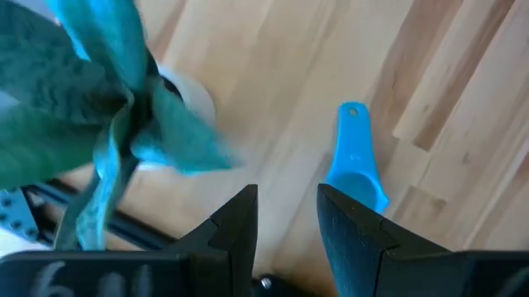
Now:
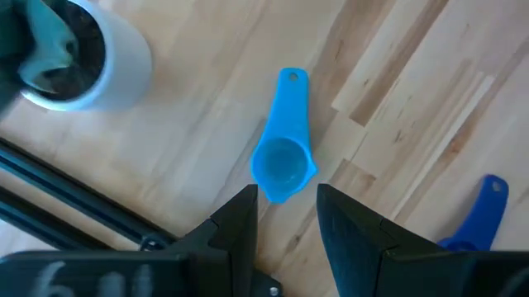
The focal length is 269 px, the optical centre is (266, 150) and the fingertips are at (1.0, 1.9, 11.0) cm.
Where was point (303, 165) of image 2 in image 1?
[373, 197]
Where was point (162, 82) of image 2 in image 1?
[226, 129]
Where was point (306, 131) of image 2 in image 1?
[372, 161]
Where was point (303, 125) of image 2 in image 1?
[368, 156]
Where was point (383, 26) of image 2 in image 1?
[437, 52]
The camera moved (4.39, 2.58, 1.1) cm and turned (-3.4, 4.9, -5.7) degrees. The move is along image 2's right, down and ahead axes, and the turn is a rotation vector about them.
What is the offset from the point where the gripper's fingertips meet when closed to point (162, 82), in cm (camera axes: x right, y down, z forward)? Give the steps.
In image 1: (226, 129)
Lens distortion: small
Without the rotation = (226, 129) rotated by (3.4, -4.9, 5.7) degrees = (205, 107)
Parallax in x = 205 - 162 = 43 px
Pixels from centre = 205 - 266 = -61 px
Depth = (focal length × move right - pixels from centre × move ahead) / parallax = (269 × 4.39 - (-61) × 1.1) / 43 = (1180.91 - (-67.1)) / 43 = 1248.01 / 43 = 29.0 cm
Right of the camera ≈ -11.3 cm
Down from the camera ≈ -7.5 cm
Offset = (right, down, depth) - fingertips = (-11.3, -7.5, 29.0) - (1.0, 1.9, 11.0) = (-12.3, -9.4, 18.0) cm
Between the fingers? no
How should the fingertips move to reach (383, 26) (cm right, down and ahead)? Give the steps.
In image 1: (437, 52)
Lens distortion: small
Without the rotation = (437, 52) rotated by (3.4, -4.9, 5.7) degrees = (419, 55)
Parallax in x = 419 - 383 = 36 px
Pixels from centre = 419 - 266 = 153 px
Depth = (focal length × move right - pixels from centre × move ahead) / parallax = (269 × 4.39 - 153 × 1.1) / 36 = (1180.91 - 168.3) / 36 = 1012.61 / 36 = 28.1 cm
Right of the camera ≈ 12.4 cm
Down from the camera ≈ -13.2 cm
Offset = (right, down, depth) - fingertips = (12.4, -13.2, 28.1) - (1.0, 1.9, 11.0) = (11.4, -15.1, 17.1) cm
Between the fingers? no
